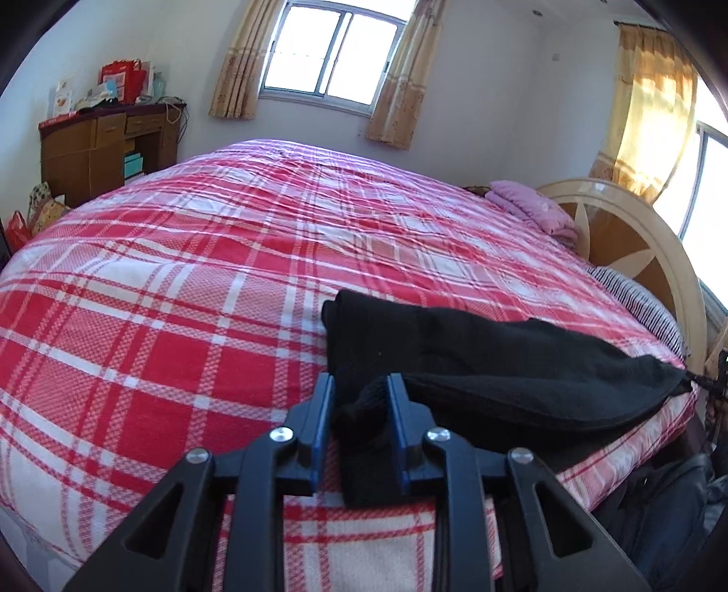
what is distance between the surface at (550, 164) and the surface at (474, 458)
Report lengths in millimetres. ~2392 millimetres
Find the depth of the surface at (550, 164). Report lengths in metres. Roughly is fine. ~1.54 metres
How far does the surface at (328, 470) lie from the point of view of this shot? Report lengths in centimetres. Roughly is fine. ~11 centimetres
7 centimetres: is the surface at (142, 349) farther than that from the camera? yes
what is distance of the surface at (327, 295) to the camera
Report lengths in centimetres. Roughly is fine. ~21 centimetres
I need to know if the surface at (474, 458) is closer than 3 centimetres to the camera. no
